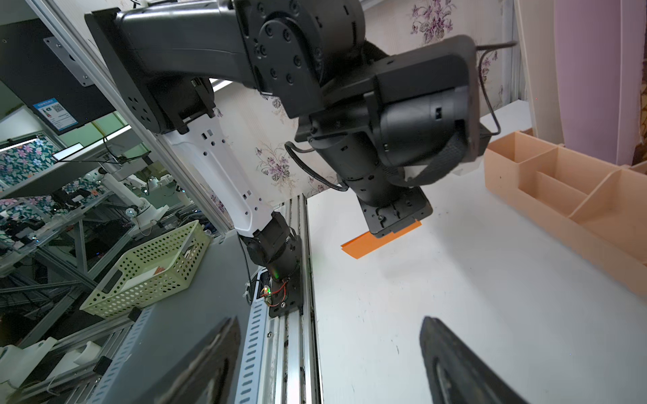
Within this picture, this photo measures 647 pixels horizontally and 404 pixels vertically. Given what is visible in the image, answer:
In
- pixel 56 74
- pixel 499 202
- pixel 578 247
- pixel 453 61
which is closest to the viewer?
pixel 453 61

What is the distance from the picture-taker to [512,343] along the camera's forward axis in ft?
0.892

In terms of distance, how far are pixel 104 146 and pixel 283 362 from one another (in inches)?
30.65

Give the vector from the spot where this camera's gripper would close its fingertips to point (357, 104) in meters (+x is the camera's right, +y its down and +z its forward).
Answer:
(0.023, -0.117, 0.074)

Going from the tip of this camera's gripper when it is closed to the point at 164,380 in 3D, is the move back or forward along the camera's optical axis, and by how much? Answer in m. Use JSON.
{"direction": "back", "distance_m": 0.029}

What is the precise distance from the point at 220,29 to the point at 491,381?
24.6cm

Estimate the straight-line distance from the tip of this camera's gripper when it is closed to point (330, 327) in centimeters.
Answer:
32.2

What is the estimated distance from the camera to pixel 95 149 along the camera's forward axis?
66.6cm

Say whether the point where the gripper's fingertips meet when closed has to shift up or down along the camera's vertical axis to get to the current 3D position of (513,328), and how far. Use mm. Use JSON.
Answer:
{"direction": "down", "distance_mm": 98}

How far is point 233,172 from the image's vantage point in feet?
1.185

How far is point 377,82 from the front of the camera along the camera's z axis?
15.6 cm

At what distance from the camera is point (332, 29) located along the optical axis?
14.3 cm

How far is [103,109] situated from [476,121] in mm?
936

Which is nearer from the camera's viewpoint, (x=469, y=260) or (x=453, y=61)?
(x=453, y=61)

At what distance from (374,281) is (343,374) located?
14.3cm

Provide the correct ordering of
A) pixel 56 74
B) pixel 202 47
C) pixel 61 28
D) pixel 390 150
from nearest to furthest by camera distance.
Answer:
pixel 390 150 < pixel 202 47 < pixel 61 28 < pixel 56 74

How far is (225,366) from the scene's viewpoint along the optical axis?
8.9cm

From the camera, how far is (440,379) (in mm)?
79

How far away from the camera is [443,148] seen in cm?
15.8

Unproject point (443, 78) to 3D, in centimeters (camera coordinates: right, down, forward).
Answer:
(7.2, -7.0, 13.9)

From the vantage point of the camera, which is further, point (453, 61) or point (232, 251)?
point (232, 251)

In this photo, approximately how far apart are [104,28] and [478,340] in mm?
521

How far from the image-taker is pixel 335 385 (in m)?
0.314

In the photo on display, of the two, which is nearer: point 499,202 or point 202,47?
point 202,47

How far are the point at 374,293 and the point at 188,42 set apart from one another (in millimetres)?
399

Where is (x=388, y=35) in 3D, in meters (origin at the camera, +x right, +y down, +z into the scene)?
(0.168, -0.415, 0.613)

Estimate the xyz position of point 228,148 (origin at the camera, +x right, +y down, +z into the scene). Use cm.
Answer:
(-15.1, -7.5, 35.4)
